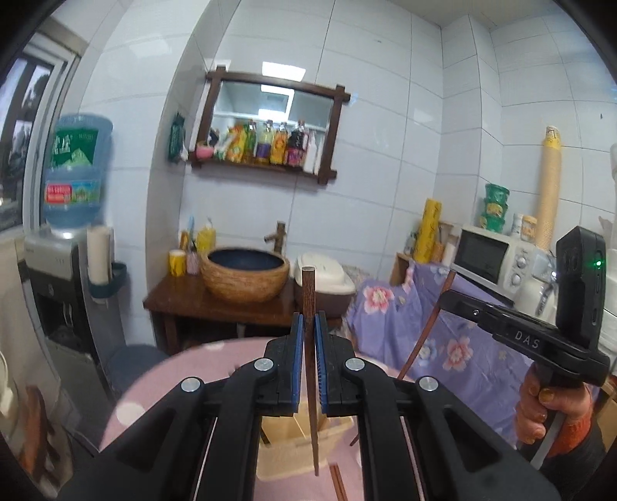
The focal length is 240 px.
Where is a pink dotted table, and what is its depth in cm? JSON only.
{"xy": [162, 382], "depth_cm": 41.5}
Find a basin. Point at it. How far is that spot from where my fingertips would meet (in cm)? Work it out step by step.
Where the fingertips would meet: pixel (308, 320), depth: about 13.1 cm
Basin: pixel (245, 274), depth: about 81.3 cm
Ahead = object depth - fingertip depth = 81.3 - 13.1 = 68.2 cm
Right of the fingertips: about -22.5 cm
Down from the fingertips: about 2.1 cm
Total distance = sqrt(ahead^2 + right^2 + down^2) = sqrt(68.2^2 + (-22.5)^2 + 2.1^2) = 71.8 cm
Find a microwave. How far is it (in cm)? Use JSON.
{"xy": [494, 254], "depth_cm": 80.4}
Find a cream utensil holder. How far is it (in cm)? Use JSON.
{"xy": [293, 439], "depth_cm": 23.5}
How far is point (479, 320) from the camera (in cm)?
14.4
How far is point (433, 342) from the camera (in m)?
0.950
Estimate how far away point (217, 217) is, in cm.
114.3
